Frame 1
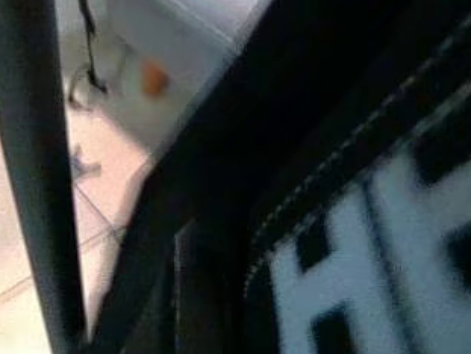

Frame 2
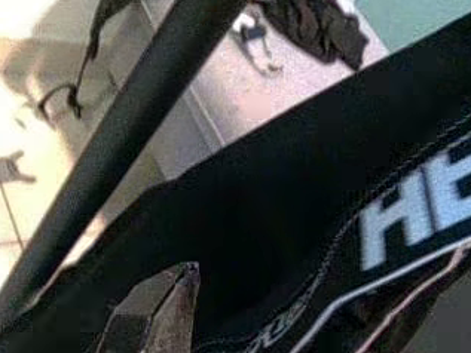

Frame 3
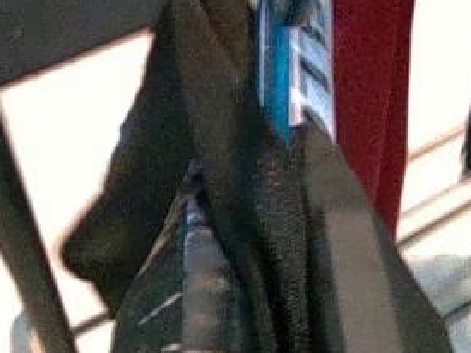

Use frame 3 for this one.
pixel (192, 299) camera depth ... 3 inches
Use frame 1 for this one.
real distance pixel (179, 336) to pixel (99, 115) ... 38 inches
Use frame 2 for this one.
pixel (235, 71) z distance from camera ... 31 inches
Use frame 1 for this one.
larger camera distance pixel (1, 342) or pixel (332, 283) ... Pixel (1, 342)
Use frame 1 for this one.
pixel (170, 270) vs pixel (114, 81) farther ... Pixel (114, 81)
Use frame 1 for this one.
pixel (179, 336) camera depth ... 3 inches
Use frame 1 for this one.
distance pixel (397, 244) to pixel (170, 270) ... 1 inch
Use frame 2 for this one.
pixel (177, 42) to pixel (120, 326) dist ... 4 inches
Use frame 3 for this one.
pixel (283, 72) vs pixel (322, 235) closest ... Pixel (322, 235)
